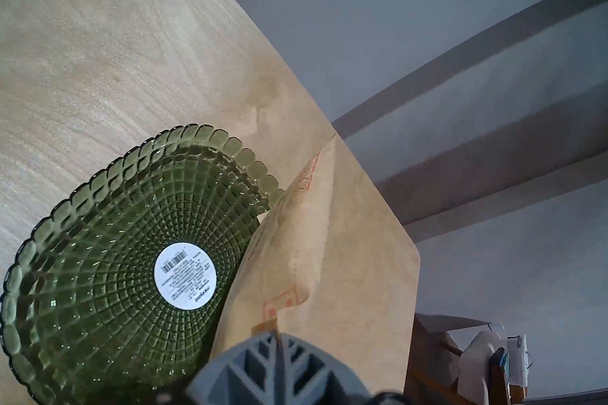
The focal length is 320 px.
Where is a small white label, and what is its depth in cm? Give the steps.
Pixel: (186, 278)
Endpoints: (174, 243), (196, 308)
Size in pixels = sqrt((196 - 174)^2 + (308 - 243)^2) = 69 px
Physical size: about 4.5 cm
Depth = focal length * physical size / size in pixels = 320 * 4.5 / 69 = 20.9 cm
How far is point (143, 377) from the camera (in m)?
0.173
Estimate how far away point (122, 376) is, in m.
0.165
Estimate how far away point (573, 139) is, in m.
1.205
